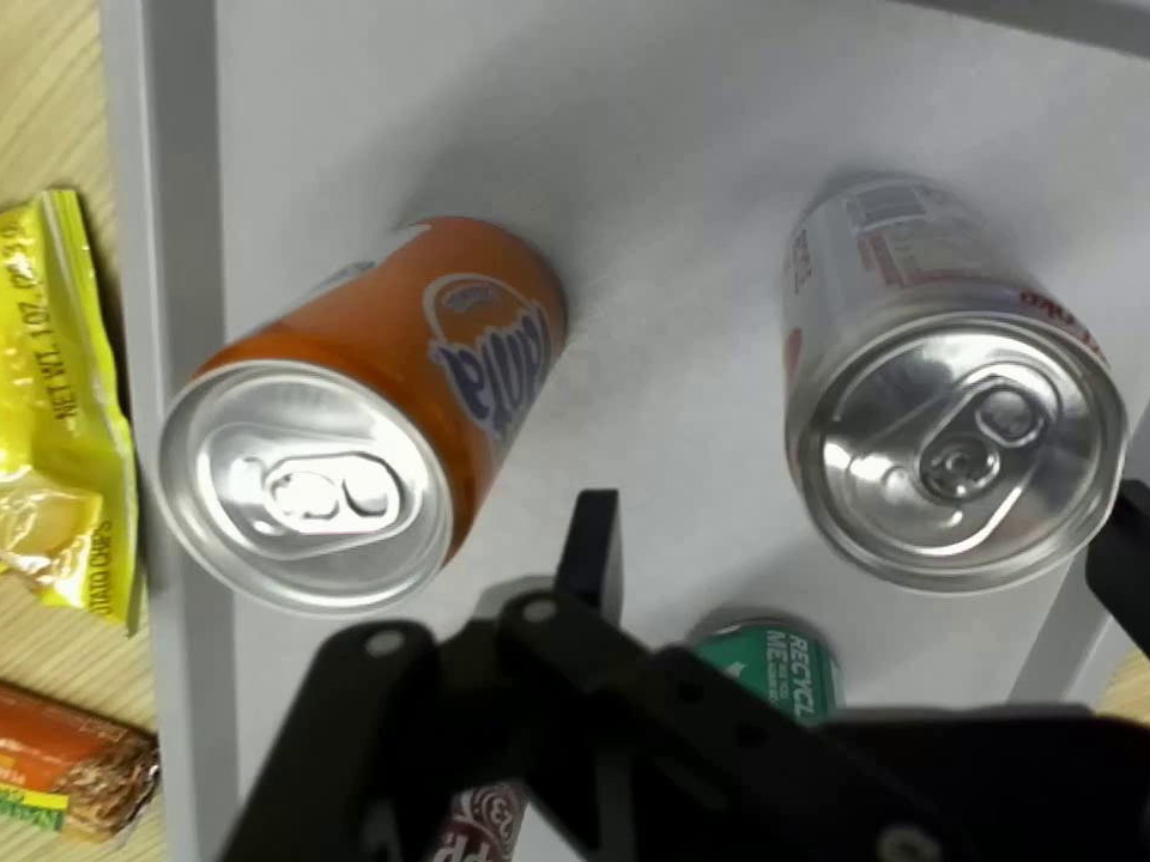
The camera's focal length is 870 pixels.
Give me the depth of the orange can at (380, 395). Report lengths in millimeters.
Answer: Its depth is about 150 mm.
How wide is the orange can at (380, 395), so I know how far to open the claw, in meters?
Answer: Just about 0.054 m.
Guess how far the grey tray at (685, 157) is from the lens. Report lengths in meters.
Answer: 0.229 m from the camera.
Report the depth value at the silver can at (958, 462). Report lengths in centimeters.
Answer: Roughly 14.6 cm from the viewpoint.
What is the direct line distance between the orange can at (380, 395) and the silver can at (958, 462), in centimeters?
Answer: The distance is about 9.9 cm.
